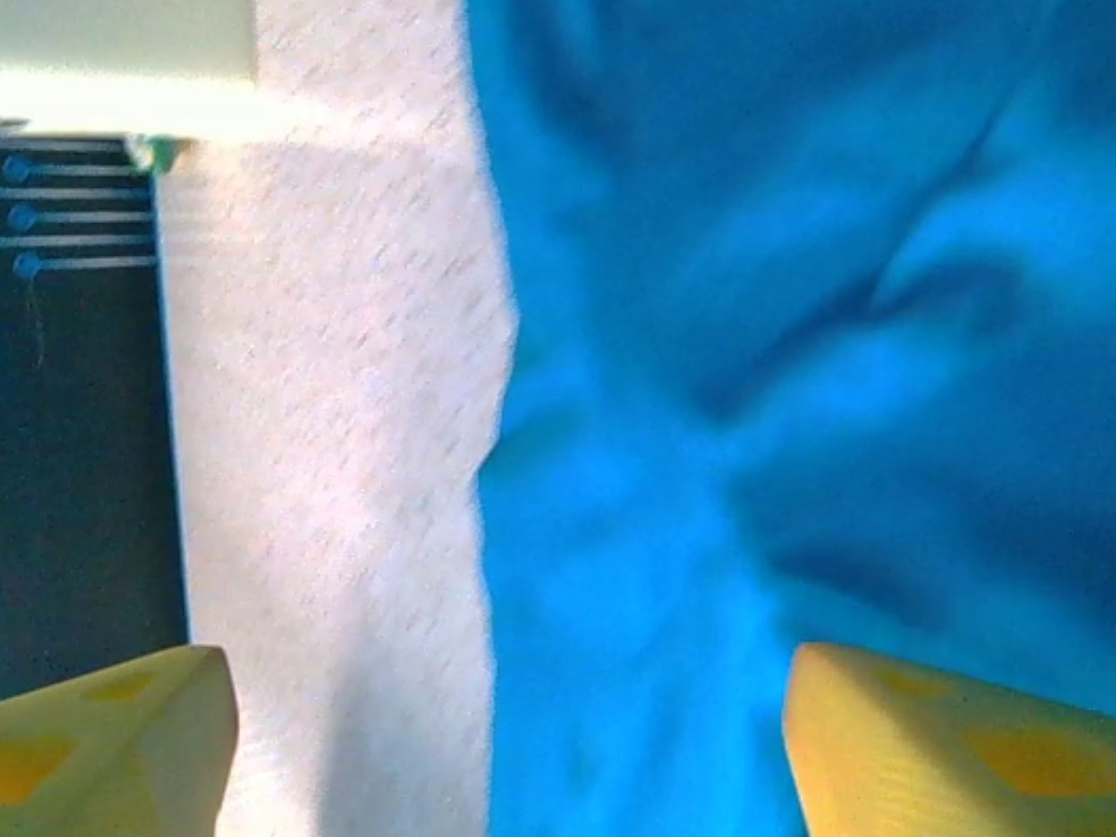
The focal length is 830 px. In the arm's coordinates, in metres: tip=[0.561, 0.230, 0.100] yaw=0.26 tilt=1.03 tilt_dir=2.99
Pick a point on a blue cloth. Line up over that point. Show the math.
Blue cloth: at (829, 121)
Going straight down, the gripper lands at: (911, 556)
Error right in the image: about -0.018 m
Error up in the image: about 0.073 m
Image right, in the arm's axes = (cos(yaw), sin(yaw)) = (cos(0.26), sin(0.26)) = (0.966, 0.257)
Image up, in the arm's axes = (-sin(yaw), cos(yaw)) = (-0.257, 0.966)
Move = error right * image right + error up * image up = -0.018 * (0.966, 0.257) + 0.073 * (-0.257, 0.966) = (-0.036, 0.066) m
New position = tip + move = (0.561, 0.230) + (-0.036, 0.066) = (0.525, 0.296) m
Length of the move = sqrt((-0.036)^2 + 0.066^2) = 0.075 m
Lined up already (within 0.02 m)? 0.075 >= 0.02, so no
